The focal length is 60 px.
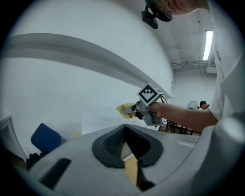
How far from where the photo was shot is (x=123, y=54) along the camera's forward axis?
46.3 cm

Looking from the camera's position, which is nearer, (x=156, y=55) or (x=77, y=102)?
(x=77, y=102)

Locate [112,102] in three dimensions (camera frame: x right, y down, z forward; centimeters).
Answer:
(-11.4, 5.4, 64.2)

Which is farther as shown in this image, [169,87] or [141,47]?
[169,87]

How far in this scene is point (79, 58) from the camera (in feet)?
1.29

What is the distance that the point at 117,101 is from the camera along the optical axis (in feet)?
2.23

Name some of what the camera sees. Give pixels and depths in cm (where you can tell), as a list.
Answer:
- microwave (97,122)
- cloth (121,108): 29.6 cm

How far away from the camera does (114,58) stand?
489 millimetres

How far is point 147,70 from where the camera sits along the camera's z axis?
70.7 centimetres

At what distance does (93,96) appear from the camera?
20.29 inches

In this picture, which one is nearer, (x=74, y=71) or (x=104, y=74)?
(x=74, y=71)

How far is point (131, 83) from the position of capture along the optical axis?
0.80 metres

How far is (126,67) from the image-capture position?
2.094 ft

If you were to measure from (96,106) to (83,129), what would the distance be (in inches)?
14.43

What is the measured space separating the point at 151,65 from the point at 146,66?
176mm

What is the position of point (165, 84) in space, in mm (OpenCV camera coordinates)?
(1100, -341, 1273)

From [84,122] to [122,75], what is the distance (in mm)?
641

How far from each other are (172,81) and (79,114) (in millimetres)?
2800
